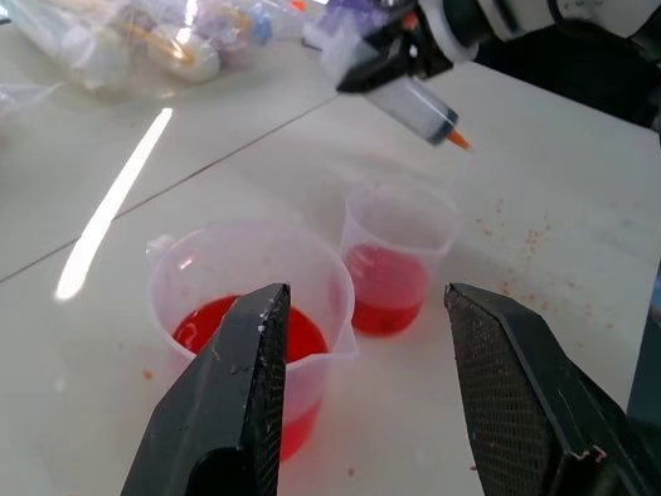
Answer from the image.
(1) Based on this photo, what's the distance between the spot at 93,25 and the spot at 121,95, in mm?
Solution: I get 73 millimetres.
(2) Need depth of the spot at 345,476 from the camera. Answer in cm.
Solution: It's about 27.0 centimetres away.
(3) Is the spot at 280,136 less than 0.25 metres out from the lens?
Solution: no
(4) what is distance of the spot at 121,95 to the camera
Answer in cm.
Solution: The depth is 51.8 centimetres.
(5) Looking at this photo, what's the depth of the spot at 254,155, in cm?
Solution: Close to 49.2 centimetres.
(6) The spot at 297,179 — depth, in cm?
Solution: Its depth is about 47.1 centimetres.
